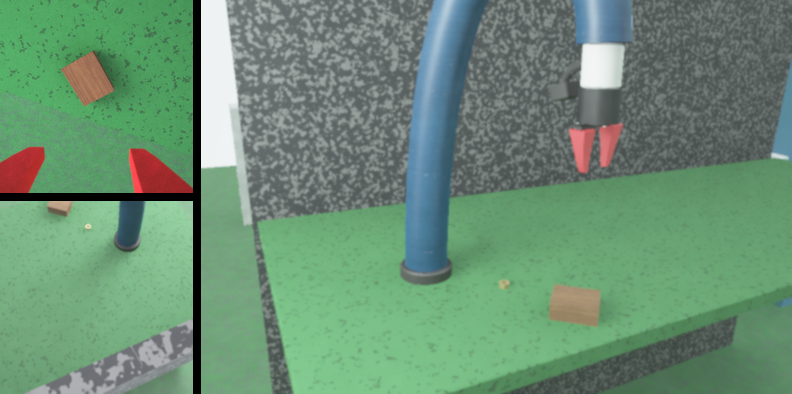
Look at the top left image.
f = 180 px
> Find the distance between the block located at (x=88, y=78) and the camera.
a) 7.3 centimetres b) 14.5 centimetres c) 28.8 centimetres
c
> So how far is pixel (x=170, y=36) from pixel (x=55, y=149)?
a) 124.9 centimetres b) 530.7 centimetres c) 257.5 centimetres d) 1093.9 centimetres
a
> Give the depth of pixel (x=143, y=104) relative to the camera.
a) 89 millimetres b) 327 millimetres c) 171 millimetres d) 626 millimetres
b
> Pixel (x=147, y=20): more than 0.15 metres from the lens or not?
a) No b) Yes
b
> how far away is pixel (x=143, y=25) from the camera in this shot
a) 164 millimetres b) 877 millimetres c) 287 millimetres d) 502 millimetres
c
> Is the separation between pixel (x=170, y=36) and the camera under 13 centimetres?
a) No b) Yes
a
